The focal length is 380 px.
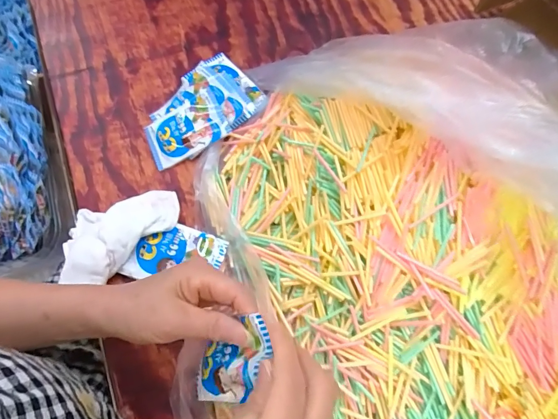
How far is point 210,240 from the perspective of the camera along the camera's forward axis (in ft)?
1.38

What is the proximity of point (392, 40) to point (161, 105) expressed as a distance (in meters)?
0.29

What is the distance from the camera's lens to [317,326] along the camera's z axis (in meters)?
0.39

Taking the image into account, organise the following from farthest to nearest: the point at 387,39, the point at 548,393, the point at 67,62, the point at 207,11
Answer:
1. the point at 207,11
2. the point at 67,62
3. the point at 387,39
4. the point at 548,393

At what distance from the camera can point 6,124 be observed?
0.53 metres

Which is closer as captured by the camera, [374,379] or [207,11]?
[374,379]

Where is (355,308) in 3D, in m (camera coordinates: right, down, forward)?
(0.076, 0.100, 0.400)

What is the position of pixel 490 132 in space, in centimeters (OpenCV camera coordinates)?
(19.1, -7.0, 36.1)

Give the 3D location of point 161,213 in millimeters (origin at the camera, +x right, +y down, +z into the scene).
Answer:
(-132, 4, 415)

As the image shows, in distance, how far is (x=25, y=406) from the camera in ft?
0.67

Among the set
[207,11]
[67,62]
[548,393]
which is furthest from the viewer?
[207,11]

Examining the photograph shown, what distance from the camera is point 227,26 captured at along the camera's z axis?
0.55m

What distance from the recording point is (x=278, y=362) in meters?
0.24

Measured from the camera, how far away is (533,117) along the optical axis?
352mm

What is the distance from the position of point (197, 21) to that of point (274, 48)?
0.12 meters

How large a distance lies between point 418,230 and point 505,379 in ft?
0.50

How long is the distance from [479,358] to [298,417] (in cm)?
23.9

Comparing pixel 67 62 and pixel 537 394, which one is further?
pixel 67 62

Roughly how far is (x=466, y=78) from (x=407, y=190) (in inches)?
4.74

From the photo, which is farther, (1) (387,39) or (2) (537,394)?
(1) (387,39)

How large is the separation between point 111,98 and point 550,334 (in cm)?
55.5

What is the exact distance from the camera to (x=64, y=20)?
531 millimetres

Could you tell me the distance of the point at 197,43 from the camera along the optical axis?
539mm
